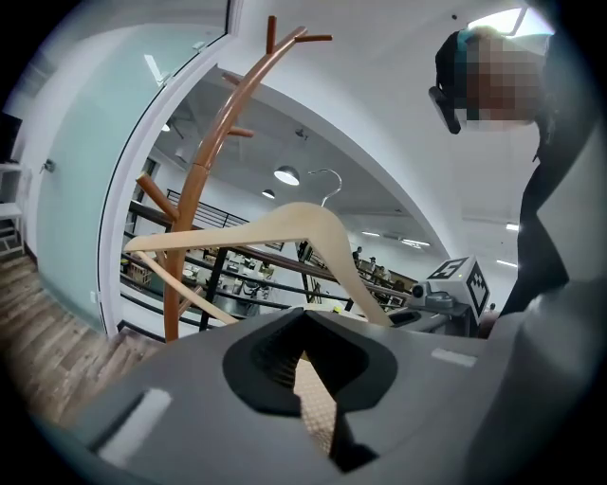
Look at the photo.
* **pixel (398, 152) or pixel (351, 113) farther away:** pixel (398, 152)
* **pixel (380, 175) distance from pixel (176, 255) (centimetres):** 185
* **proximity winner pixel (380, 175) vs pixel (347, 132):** pixel (347, 132)
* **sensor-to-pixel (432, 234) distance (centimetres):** 226
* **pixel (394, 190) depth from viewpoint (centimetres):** 163
